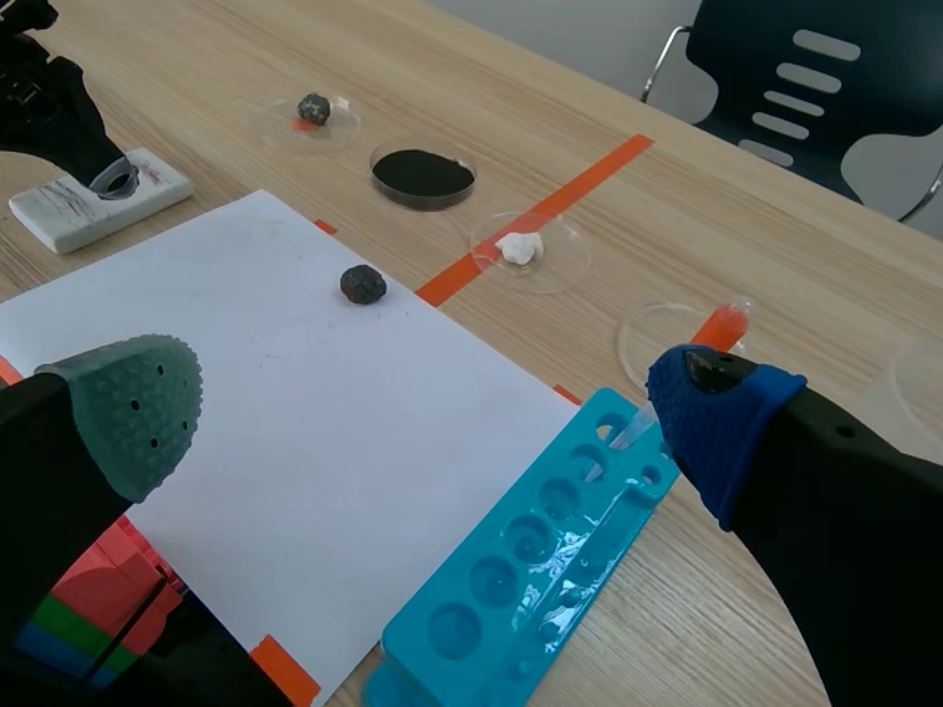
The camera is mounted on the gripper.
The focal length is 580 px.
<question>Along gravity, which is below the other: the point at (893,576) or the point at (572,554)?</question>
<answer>It's the point at (572,554).</answer>
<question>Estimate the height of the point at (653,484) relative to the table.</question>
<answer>Its height is 68 mm.</answer>
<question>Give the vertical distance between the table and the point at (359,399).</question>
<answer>Its height is 0 mm.</answer>
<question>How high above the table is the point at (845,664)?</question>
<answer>Its height is 204 mm.</answer>
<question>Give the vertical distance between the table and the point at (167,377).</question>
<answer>It's 195 mm up.</answer>
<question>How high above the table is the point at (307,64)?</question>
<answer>Its height is 0 mm.</answer>
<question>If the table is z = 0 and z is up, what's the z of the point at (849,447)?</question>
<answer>It's 223 mm up.</answer>
